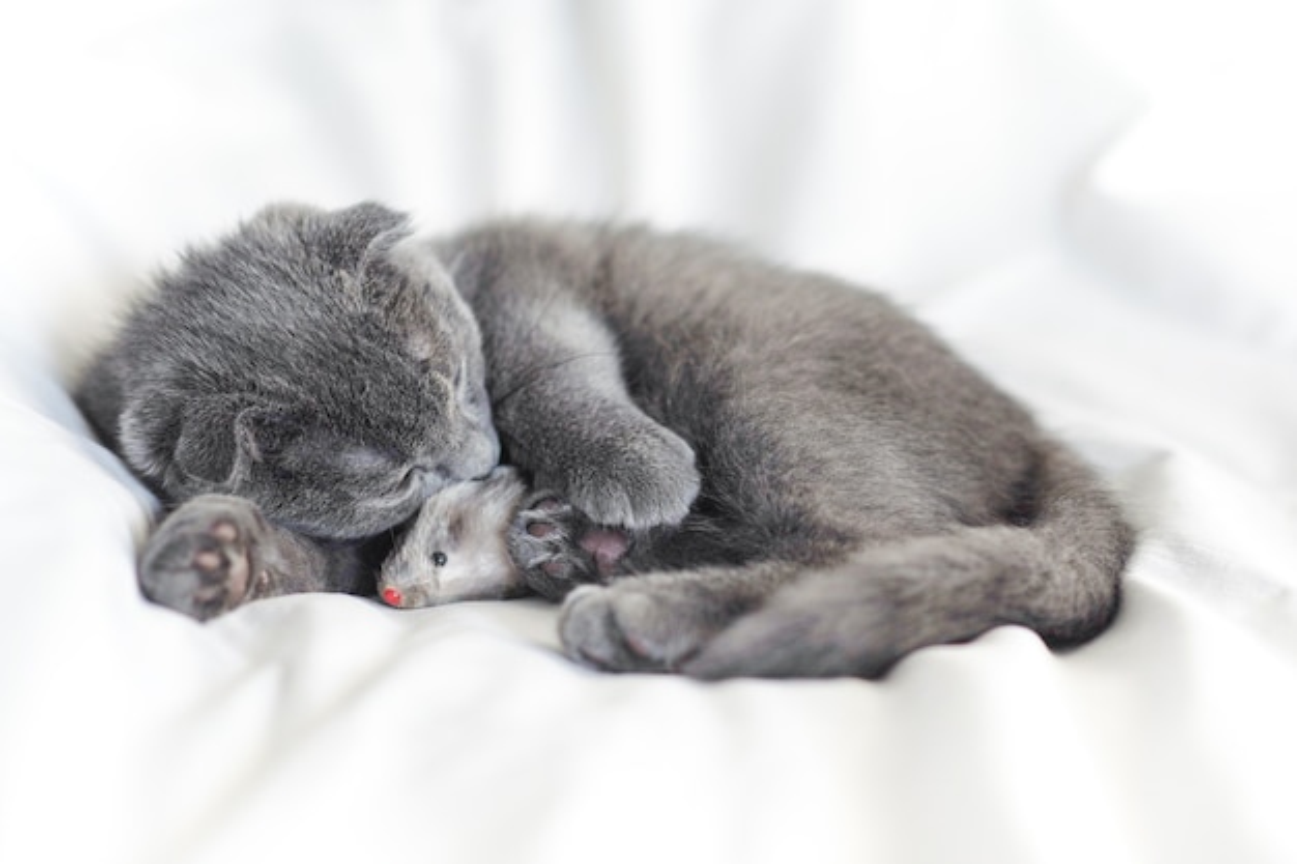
> What's the grasp width for the sleeping kitten at (x=610, y=429)? Report lengths in centimetres.
roughly 8.8 cm
> camera to the sleeping kitten at (x=610, y=429) distance pls
Report lengths in centimetres.
roughly 41.9 cm
> Edge to edge, how wide is the plush toy mouse at (x=456, y=545)? Report lengths in centimetres.
roughly 2.6 cm
> camera to the plush toy mouse at (x=456, y=545) distance pls
Report lengths in centimetres.
roughly 41.9 cm
